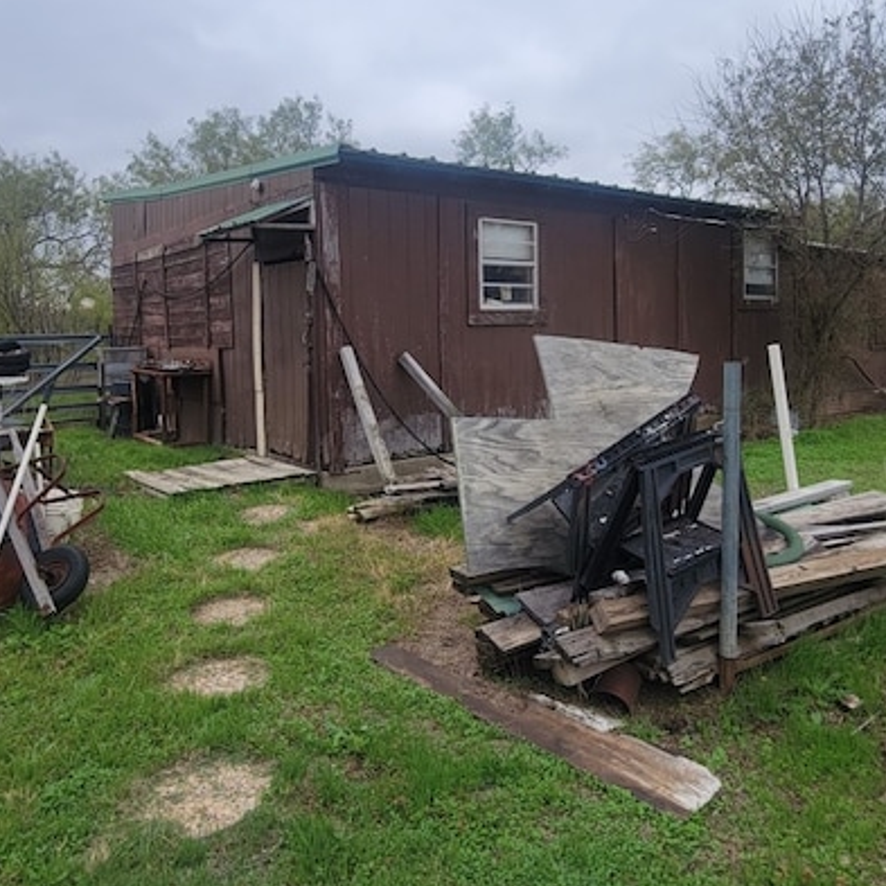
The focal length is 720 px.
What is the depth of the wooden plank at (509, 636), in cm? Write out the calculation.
Edges: (477, 640), (536, 624)
Actual size ~ 24.4 cm
Apparent size = sqrt((536 - 477)**2 + (640 - 624)**2) = 61 px
Depth = focal length * actual size / apparent size = 720 * 24.4 / 61 = 288.0 cm
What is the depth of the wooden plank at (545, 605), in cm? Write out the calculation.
Edges: (516, 594), (574, 594)
Actual size ~ 23.8 cm
Apparent size = 574 - 516 = 58 px
Depth = focal length * actual size / apparent size = 720 * 23.8 / 58 = 295.4 cm
